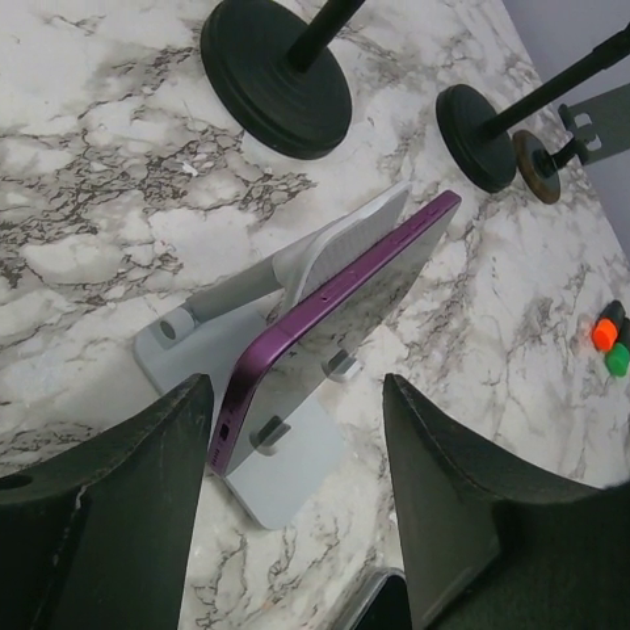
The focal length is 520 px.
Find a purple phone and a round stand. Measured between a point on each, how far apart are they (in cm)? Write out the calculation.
Purple phone: at (294, 355), depth ≈ 14.9 cm
Round stand: at (483, 158), depth ≈ 48.0 cm
Offset in the image plane ≈ 22.8 cm
Depth offset = 48.0 - 14.9 = 33.1 cm
Straight-line distance = √(offset in the image plane² + depth offset²) = √(22.8² + 33.1²) = 40.2 cm
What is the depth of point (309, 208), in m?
0.325
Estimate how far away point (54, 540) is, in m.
0.061
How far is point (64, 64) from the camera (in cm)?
24.4
